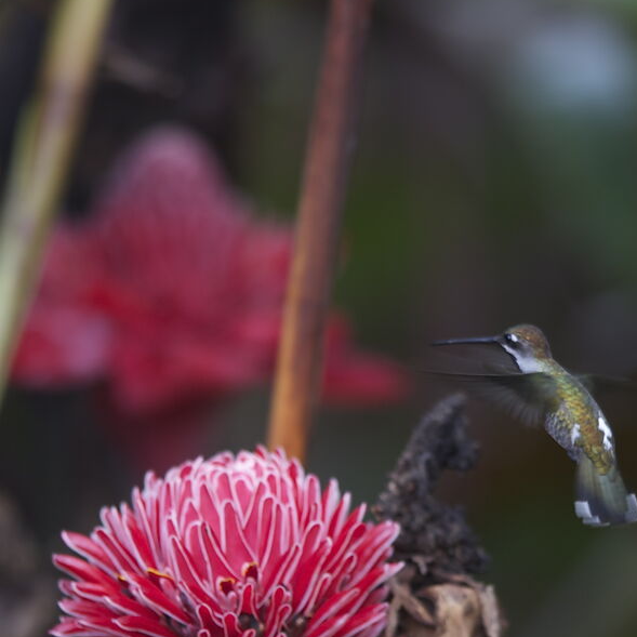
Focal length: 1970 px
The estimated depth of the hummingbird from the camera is 70.5 cm.
